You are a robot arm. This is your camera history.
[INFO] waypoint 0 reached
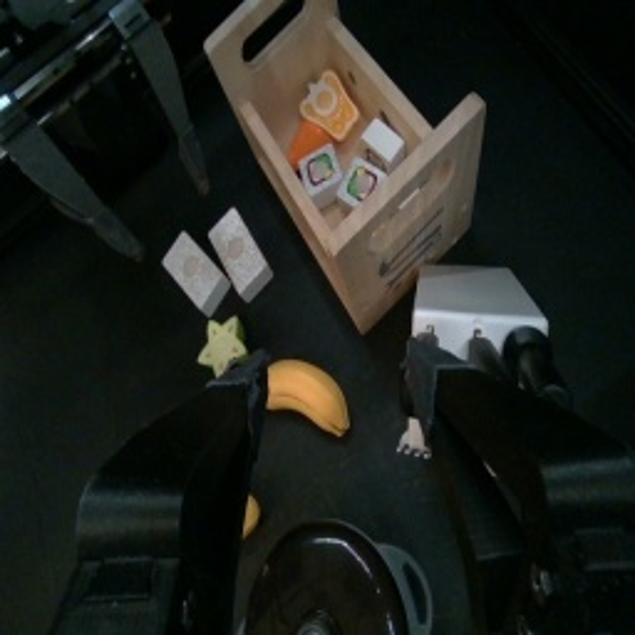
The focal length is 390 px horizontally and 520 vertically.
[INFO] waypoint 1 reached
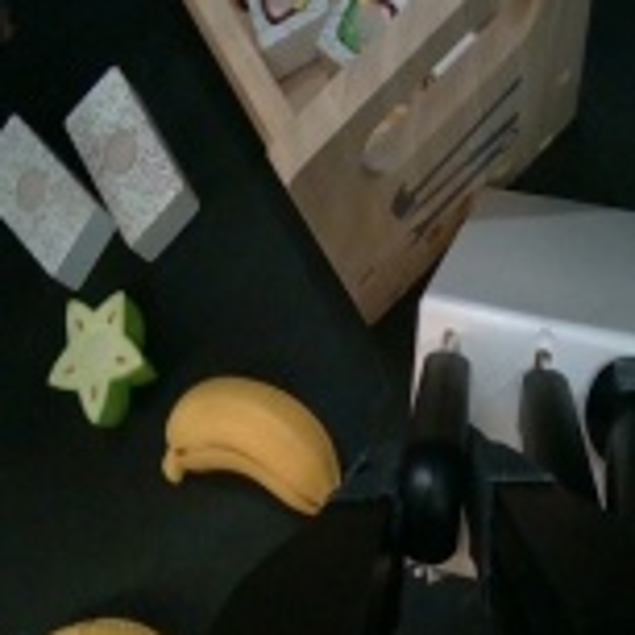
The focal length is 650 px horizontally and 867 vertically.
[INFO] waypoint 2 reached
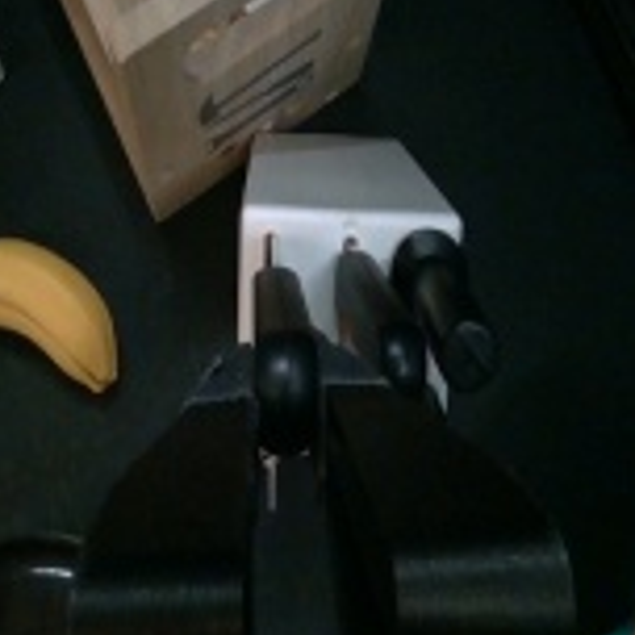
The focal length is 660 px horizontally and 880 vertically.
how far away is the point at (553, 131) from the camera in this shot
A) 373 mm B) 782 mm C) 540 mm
A
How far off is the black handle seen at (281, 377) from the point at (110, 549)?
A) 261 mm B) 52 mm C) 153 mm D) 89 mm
B
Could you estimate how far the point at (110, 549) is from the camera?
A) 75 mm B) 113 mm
A
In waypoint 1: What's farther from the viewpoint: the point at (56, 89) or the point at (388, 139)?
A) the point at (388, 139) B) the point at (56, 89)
B
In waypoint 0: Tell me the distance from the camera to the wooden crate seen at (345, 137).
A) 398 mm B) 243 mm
A
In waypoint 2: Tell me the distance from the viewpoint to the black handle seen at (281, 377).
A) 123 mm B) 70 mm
A
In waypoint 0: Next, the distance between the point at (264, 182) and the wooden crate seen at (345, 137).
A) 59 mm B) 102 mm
B
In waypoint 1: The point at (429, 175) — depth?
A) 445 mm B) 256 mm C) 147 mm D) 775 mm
B
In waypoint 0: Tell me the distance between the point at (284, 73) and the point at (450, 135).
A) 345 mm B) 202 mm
B
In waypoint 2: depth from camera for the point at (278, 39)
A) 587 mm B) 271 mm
B
